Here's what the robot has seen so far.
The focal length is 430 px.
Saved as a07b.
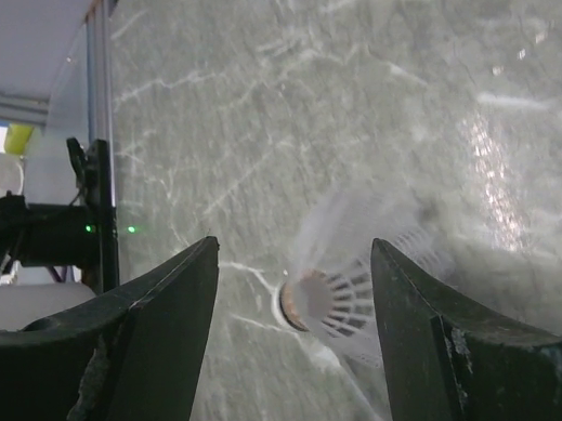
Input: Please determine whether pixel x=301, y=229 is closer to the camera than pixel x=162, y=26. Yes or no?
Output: Yes
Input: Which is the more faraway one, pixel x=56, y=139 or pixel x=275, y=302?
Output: Pixel x=56, y=139
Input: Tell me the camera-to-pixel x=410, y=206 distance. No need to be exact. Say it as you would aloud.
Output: Seventeen centimetres
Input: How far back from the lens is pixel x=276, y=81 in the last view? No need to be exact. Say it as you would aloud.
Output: Twenty-four centimetres
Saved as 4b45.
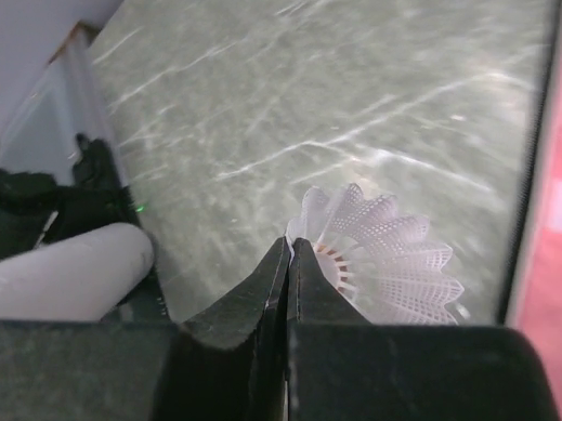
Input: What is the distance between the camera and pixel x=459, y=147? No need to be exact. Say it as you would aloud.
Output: Twenty-eight centimetres
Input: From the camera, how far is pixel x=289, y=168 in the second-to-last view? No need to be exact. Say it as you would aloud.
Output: Twenty-three centimetres
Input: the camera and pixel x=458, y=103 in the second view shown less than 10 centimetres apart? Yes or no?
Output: No
